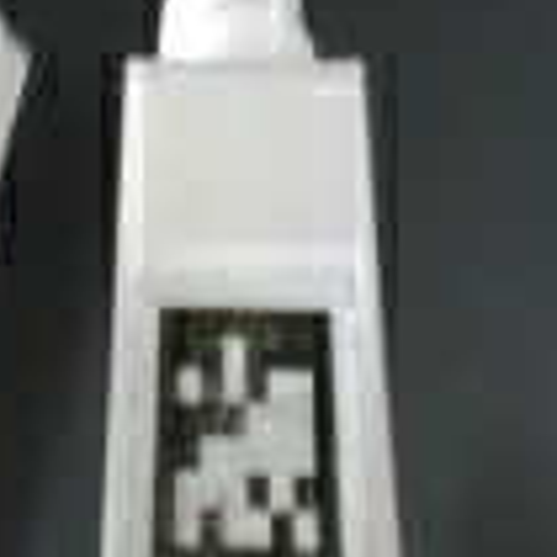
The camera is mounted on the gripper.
Tell me the distance from the viewpoint to the surface at x=517, y=2.
=> I'd estimate 0.235 m.
Give the depth of the surface at x=400, y=145 relative to the camera.
=> Roughly 0.233 m.
Could you check if the surface at x=448, y=61 is closer to the camera than 0.4 m?
=> yep
